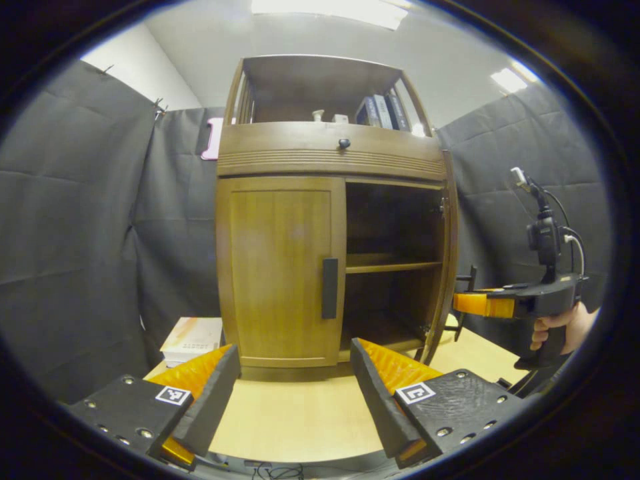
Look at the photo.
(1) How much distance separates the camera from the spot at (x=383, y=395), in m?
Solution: Somewhere near 0.067 metres.
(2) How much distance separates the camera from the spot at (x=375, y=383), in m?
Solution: Somewhere near 0.079 metres.
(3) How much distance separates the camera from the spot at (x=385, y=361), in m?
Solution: Somewhere near 0.102 metres.
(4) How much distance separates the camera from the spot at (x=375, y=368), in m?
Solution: Somewhere near 0.095 metres.
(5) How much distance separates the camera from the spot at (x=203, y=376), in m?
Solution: Somewhere near 0.077 metres.
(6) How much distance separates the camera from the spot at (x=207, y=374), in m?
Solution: Somewhere near 0.080 metres.
